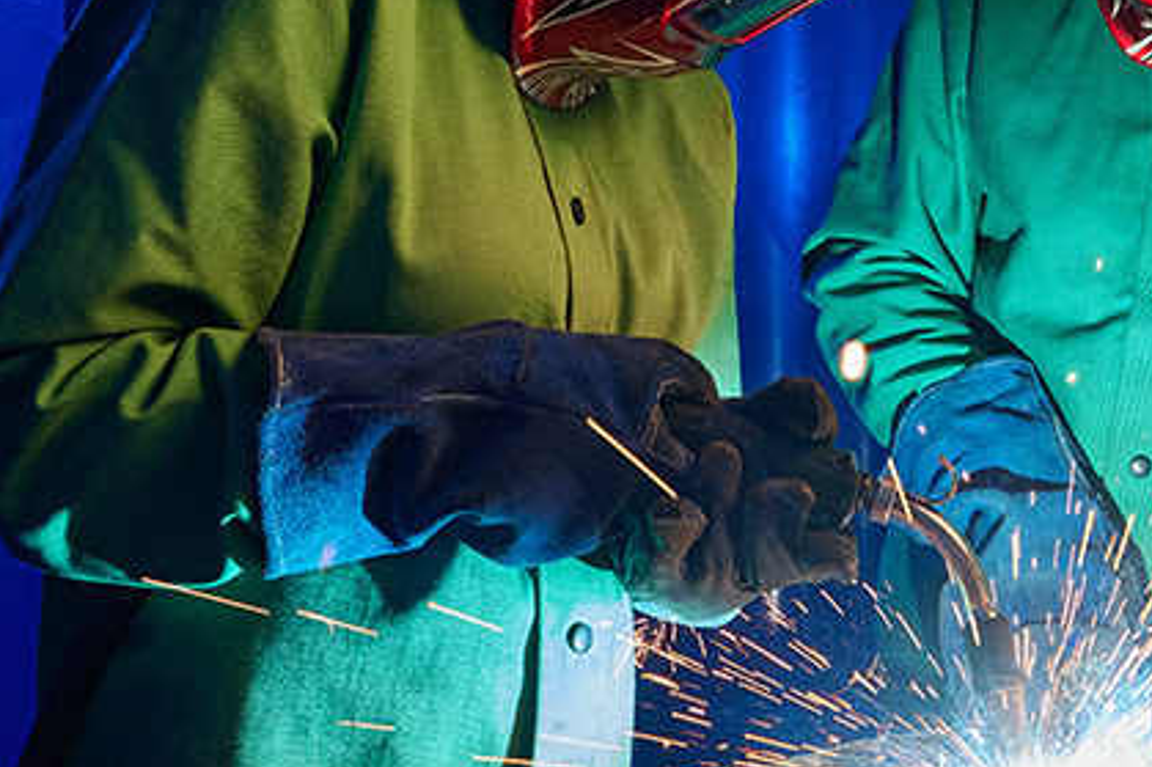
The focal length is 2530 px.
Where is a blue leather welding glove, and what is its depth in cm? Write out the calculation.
Location: (529, 460)
Edge pixels: (259, 427), (842, 515)
Span in pixels = √((842 − 259)² + (515 − 427)²) = 590 px
True span ≈ 30.4 cm
Distance = focal length × true span / span in pixels = 2530 × 30.4 / 590 = 130.4 cm
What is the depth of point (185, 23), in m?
1.264
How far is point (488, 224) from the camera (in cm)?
138.8
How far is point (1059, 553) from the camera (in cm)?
186.2
